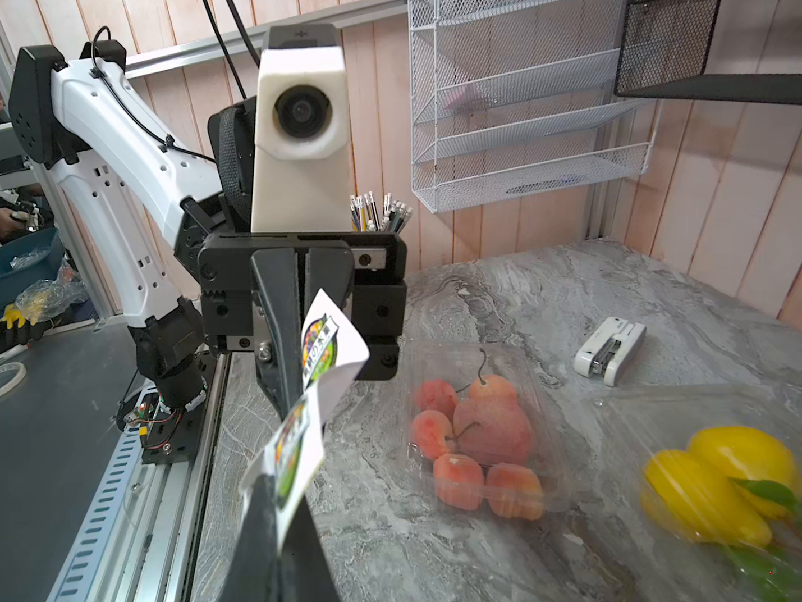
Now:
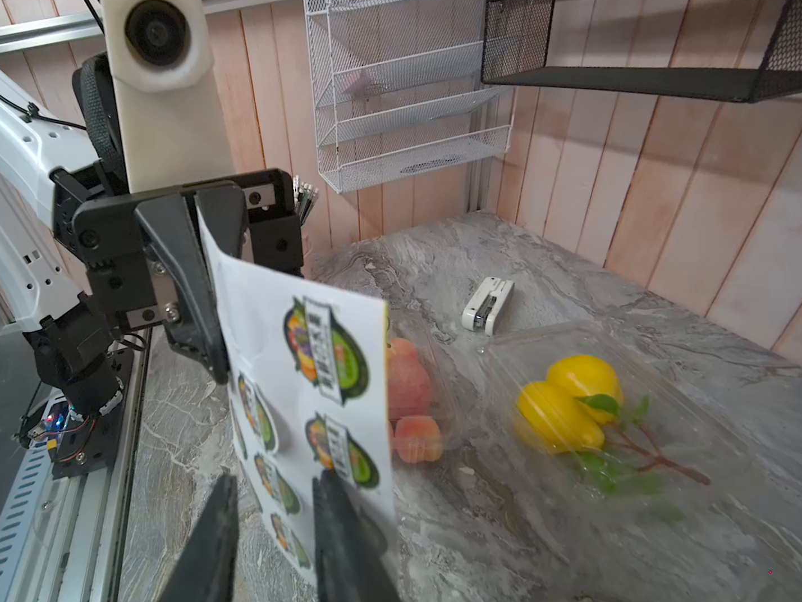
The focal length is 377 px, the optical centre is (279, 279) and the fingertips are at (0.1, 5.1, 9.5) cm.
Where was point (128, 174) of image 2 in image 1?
[252, 221]
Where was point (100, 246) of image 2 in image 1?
[216, 279]
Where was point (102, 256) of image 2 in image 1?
[217, 287]
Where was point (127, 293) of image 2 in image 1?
[230, 321]
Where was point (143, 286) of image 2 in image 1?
[245, 318]
